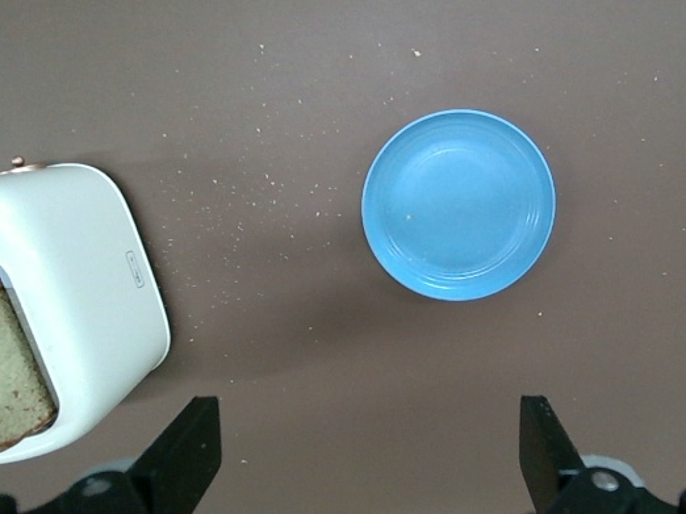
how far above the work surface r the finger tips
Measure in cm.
38.1 centimeters
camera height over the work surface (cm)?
53.1 centimeters
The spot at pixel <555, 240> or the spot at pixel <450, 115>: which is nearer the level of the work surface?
the spot at pixel <555, 240>
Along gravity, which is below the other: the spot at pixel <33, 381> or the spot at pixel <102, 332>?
the spot at pixel <102, 332>
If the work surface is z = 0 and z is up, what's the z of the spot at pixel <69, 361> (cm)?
15.9 centimeters
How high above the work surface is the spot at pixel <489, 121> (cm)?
1.9 centimeters
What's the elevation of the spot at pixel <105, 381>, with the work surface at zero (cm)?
13.5 centimeters
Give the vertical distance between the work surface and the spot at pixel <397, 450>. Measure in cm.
0.0 centimeters
